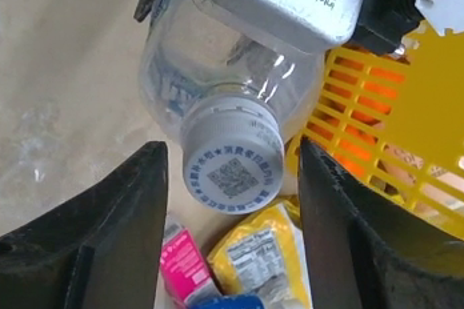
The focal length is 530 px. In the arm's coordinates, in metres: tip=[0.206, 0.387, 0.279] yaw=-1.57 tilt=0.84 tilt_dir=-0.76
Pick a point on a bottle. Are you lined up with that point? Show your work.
Bottle: at (227, 95)
Spot straight below the gripper: (230, 152)
Error right in the image ≈ 0.008 m
Error up in the image ≈ 0.012 m
Image right, in the arm's axes = (cos(yaw), sin(yaw)) = (cos(-1.57), sin(-1.57)) = (0.001, -1.000)
Image up, in the arm's axes = (-sin(yaw), cos(yaw)) = (1.000, 0.001)
Move = error right · image right + error up · image up = 0.008 · (0.001, -1.000) + 0.012 · (1.000, 0.001) = (0.012, -0.008) m
Target = tip + move = (0.206, 0.387) + (0.012, -0.008) = (0.218, 0.379) m
Length of the move = √(0.012² + (-0.008)²) = 0.014 m
Lined up (within 0.02 m)? 0.014 < 0.02, so yes
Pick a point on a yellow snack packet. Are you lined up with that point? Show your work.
Yellow snack packet: at (262, 248)
Spot straight below the gripper: (230, 152)
Error right in the image ≈ 0.209 m
Error up in the image ≈ -0.243 m
Image right, in the arm's axes = (cos(yaw), sin(yaw)) = (cos(-1.57), sin(-1.57)) = (0.001, -1.000)
Image up, in the arm's axes = (-sin(yaw), cos(yaw)) = (1.000, 0.001)
Move = error right · image right + error up · image up = 0.209 · (0.001, -1.000) + (-0.243) · (1.000, 0.001) = (-0.243, -0.209) m
Target = tip + move = (0.206, 0.387) + (-0.243, -0.209) = (-0.037, 0.178) m
Length of the move = √((-0.243)² + (-0.209)²) = 0.321 m
Lined up (within 0.02 m)? 0.321 ≥ 0.02, so no
